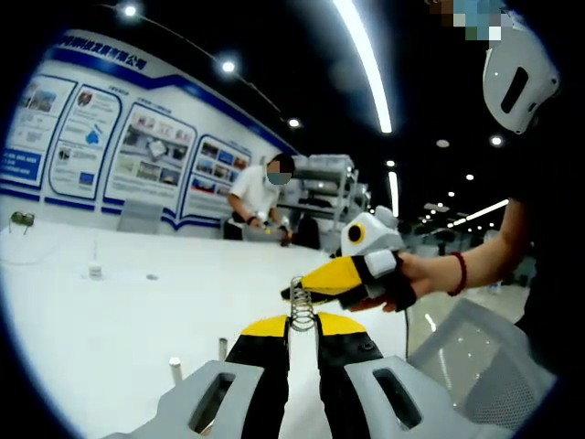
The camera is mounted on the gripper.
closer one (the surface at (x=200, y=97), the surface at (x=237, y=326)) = surface at (x=237, y=326)
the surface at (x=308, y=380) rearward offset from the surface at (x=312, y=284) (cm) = 7.9
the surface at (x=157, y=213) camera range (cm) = 138.5
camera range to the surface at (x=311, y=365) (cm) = 25.1
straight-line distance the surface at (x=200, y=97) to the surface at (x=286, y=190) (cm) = 193.6
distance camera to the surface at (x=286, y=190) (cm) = 306.8
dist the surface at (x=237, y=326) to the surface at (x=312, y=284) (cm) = 27.5
